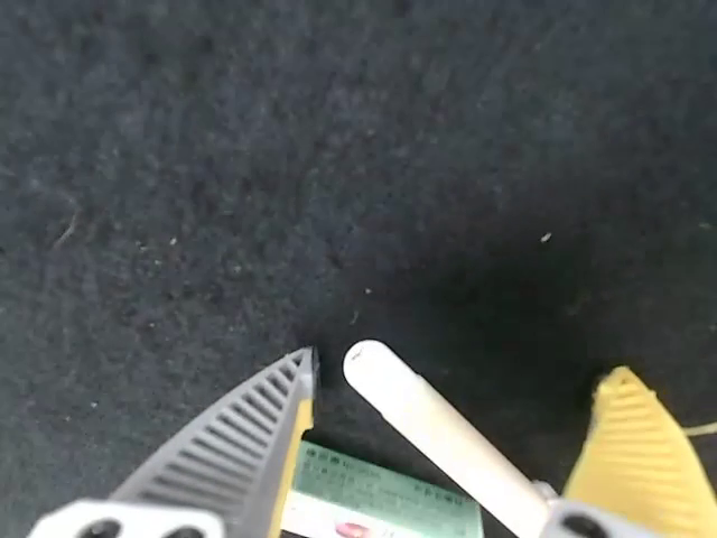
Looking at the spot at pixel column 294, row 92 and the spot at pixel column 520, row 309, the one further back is the spot at pixel column 520, row 309.
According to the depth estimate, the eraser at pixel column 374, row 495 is 14.1 cm from the camera.
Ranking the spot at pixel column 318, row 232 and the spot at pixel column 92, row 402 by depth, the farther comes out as the spot at pixel column 92, row 402.
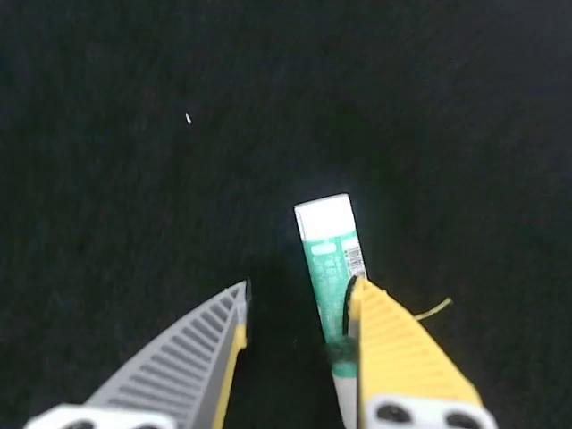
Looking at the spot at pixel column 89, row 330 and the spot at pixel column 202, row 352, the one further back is the spot at pixel column 89, row 330.
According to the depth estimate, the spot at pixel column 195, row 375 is 9.1 cm from the camera.
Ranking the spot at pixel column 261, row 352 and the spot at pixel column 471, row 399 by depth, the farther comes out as the spot at pixel column 261, row 352.
